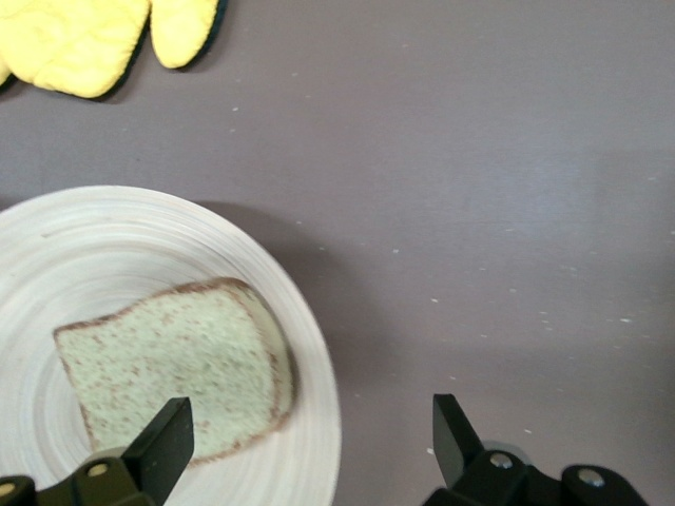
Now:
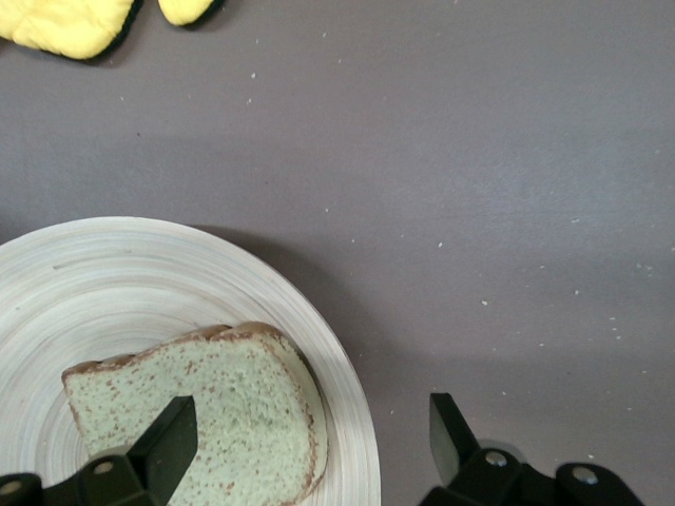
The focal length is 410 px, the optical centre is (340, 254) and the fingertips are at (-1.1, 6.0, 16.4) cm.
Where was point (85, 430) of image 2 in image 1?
[76, 381]
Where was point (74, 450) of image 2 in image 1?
[67, 402]
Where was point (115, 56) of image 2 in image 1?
[118, 94]
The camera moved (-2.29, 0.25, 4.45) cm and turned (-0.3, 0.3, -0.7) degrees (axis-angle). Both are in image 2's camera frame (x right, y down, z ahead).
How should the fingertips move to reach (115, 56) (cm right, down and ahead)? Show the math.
In image 1: (118, 94)
Lens distortion: small
With the camera's turn undone = (118, 94) rotated by (0.3, -0.3, 0.7) degrees = (117, 88)
Shift in y = 88 − 56 = 32 px
Pixels from centre = 88 − 254 = -166 px
Depth = (focal length × move down − pixels from centre × move ahead) / shift = (410 × 0.25 − (-166) × 4.45) / 32 = (102.5 − (-738.7)) / 32 = 841.2 / 32 = 26.3 cm
Right of the camera ≈ -14.6 cm
Down from the camera ≈ -12.9 cm
From the fingertips = (right, down, depth) − fingertips = (-14.6, -12.9, 26.3) − (-1.1, 6.0, 16.4) = (-13.5, -18.9, 9.9) cm
If I closed now, would that point be between the fingertips? no
